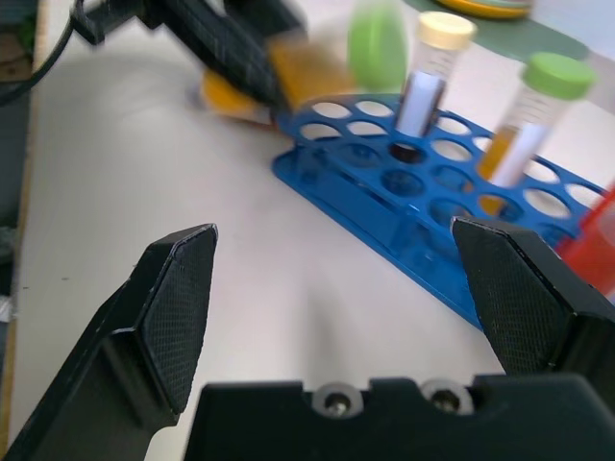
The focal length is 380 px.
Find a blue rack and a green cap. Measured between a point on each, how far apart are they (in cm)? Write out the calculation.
Blue rack: at (396, 201), depth: about 21.4 cm
Green cap: at (555, 76), depth: about 19.3 cm
Gap across the image: about 9.9 cm
Depth gap = 21.4 - 19.3 = 2.1 cm
Straight-line distance = sqrt(gap across the image^2 + depth gap^2) = sqrt(9.9^2 + 2.1^2) = 10.1 cm
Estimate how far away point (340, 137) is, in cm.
25.5
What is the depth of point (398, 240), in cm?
23.0
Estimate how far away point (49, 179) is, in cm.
24.8
